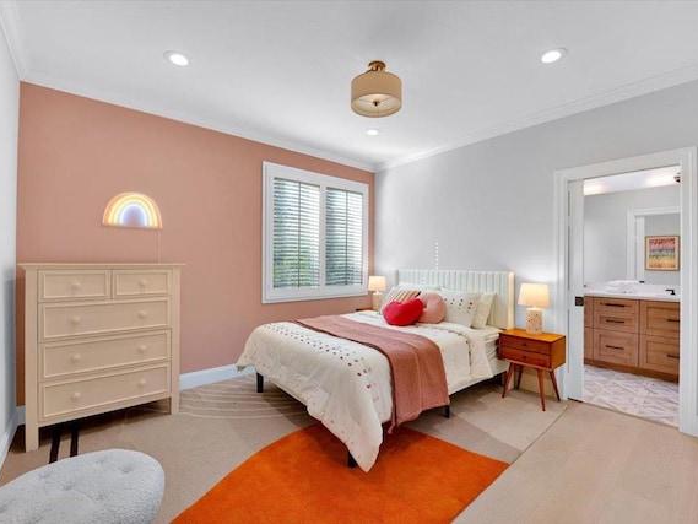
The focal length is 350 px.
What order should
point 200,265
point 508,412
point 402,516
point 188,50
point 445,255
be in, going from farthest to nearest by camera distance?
point 445,255 → point 200,265 → point 508,412 → point 188,50 → point 402,516

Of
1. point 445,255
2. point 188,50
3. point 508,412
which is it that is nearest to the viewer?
point 188,50

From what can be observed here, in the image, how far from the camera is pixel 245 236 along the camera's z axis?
4.01m

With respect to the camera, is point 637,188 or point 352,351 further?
point 637,188

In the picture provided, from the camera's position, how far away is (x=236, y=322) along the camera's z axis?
394cm

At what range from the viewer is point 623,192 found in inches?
188

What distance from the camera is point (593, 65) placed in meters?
2.56

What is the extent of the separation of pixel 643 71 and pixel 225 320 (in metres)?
4.35

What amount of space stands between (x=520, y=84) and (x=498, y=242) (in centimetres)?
160

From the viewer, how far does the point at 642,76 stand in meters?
2.71

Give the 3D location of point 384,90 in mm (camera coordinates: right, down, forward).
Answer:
(227, -1083, 2215)

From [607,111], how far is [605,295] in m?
2.30

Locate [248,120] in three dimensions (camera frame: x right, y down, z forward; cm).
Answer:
(-105, -148, 374)

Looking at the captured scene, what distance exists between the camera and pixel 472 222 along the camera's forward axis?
160 inches

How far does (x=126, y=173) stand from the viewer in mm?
3259

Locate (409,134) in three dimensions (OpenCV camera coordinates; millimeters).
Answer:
(693, -1460, 4012)

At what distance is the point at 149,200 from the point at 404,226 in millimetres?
3068

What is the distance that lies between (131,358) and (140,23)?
236cm

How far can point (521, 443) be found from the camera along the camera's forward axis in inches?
98.5

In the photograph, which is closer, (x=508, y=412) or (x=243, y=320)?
(x=508, y=412)

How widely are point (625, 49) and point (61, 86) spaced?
169 inches

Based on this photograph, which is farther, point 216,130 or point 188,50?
point 216,130

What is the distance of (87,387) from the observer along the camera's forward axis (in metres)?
2.65
